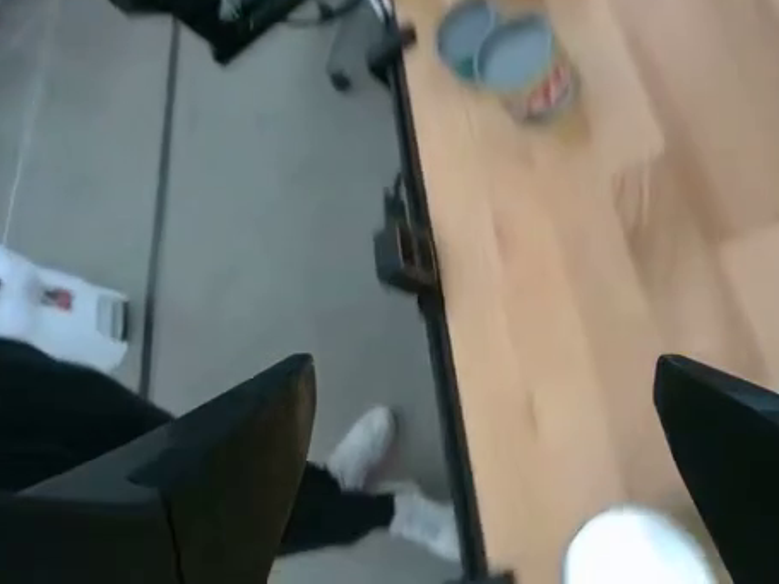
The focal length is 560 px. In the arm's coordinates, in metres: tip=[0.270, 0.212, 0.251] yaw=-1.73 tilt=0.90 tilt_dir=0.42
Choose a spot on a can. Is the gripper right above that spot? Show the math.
Can: pixel (526, 72)
Spot straight below the gripper: (724, 447)
Error right in the image ≈ -0.080 m
Error up in the image ≈ 0.261 m
Image right, in the arm's axes = (cos(yaw), sin(yaw)) = (cos(-1.73), sin(-1.73)) = (-0.159, -0.987)
Image up, in the arm's axes = (-sin(yaw), cos(yaw)) = (0.987, -0.159)
Move = error right · image right + error up · image up = -0.080 · (-0.159, -0.987) + 0.261 · (0.987, -0.159) = (0.270, 0.037) m
New position = tip + move = (0.270, 0.212) + (0.270, 0.037) = (0.540, 0.249) m
Length of the move = √(0.270² + 0.037²) = 0.273 m
Lined up (within 0.02 m)? 0.273 ≥ 0.02, so no
